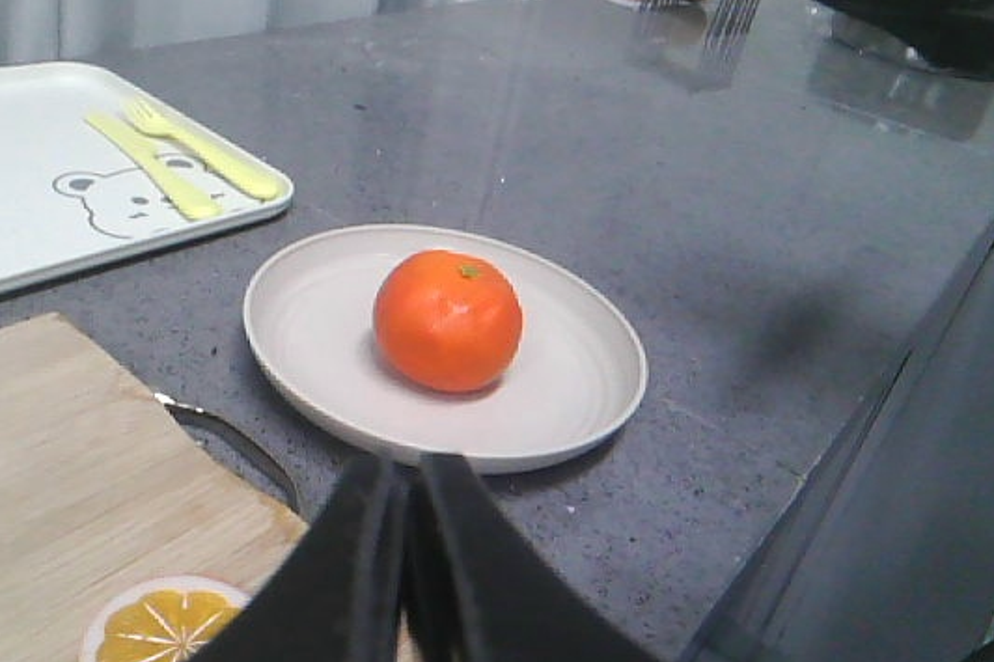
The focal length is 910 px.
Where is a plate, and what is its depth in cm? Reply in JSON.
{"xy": [575, 381], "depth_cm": 45.9}
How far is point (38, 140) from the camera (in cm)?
61.0
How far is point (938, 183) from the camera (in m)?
0.836
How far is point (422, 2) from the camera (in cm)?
111.6
